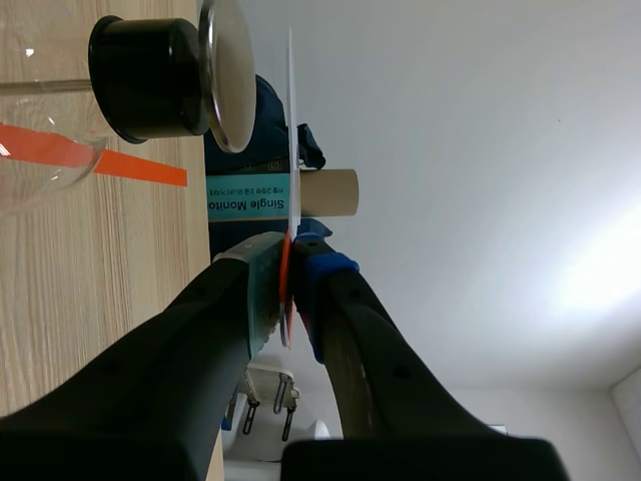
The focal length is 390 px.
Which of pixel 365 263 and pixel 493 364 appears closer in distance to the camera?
pixel 365 263

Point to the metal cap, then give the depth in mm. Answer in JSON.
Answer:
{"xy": [227, 71], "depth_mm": 121}

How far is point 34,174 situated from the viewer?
234mm

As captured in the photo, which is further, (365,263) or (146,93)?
(365,263)

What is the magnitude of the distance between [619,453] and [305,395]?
180.7cm

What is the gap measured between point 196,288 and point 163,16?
0.437 metres

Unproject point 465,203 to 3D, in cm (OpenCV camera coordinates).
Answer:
(43.8, -10.8, 123.8)

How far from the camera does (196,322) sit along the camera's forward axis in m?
0.077

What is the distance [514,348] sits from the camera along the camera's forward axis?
194.7 centimetres

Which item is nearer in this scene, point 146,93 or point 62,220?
point 146,93

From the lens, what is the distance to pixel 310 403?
248.4 centimetres

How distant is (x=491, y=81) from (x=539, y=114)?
0.172m

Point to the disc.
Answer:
(291, 120)

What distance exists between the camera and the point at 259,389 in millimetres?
2238

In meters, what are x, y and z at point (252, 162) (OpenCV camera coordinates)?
(-0.107, -0.109, 0.569)

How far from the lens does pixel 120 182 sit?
322mm

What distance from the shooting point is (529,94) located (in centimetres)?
96.3

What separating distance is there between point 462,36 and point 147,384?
99.2 cm

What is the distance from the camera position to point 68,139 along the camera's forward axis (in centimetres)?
26.3
